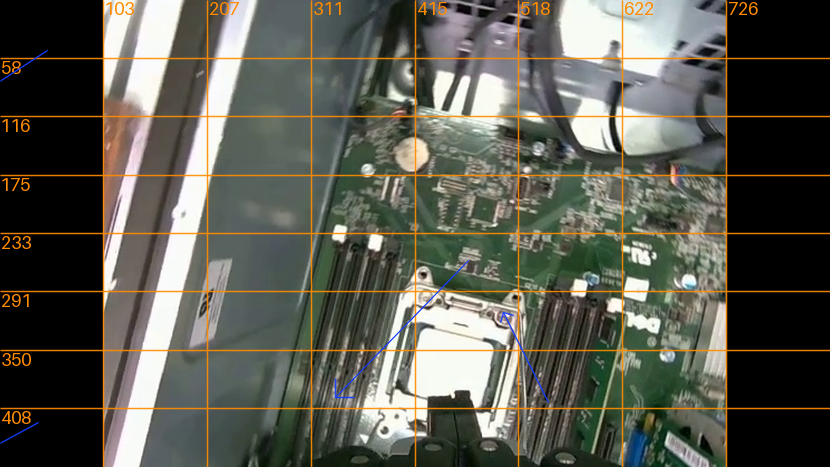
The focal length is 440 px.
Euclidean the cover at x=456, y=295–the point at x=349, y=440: 10.6 cm
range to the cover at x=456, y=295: 25.2 cm
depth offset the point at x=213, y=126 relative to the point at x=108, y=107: -17.3 cm
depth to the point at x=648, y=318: 25.0 cm
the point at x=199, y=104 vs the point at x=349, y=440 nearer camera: the point at x=199, y=104
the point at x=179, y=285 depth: 11.4 cm
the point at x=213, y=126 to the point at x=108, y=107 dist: 23.2 cm
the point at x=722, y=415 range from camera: 24.6 cm
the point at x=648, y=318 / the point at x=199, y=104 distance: 24.8 cm
